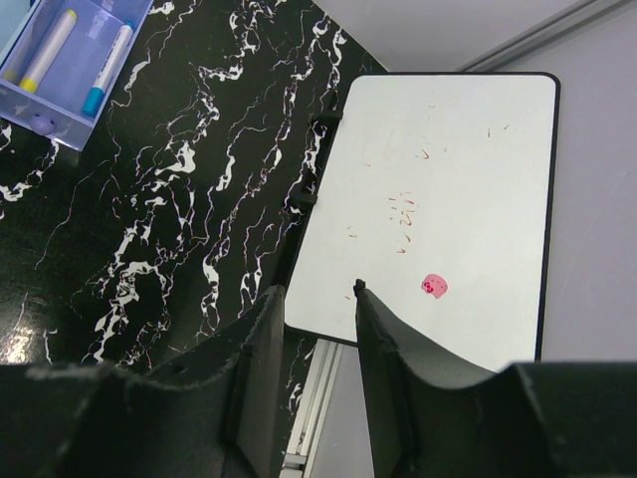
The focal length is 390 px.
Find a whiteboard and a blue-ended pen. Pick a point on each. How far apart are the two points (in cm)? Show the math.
Whiteboard: pixel (434, 191), depth ≈ 50.4 cm
Blue-ended pen: pixel (115, 47), depth ≈ 43.0 cm
Gap across the image ≈ 40.5 cm
Depth gap = 50.4 - 43.0 = 7.4 cm
Total distance = √(gap across the image² + depth gap²) = √(40.5² + 7.4²) = 41.2 cm
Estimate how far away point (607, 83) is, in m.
0.470
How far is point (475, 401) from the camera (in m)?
0.042
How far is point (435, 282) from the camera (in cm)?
45.7
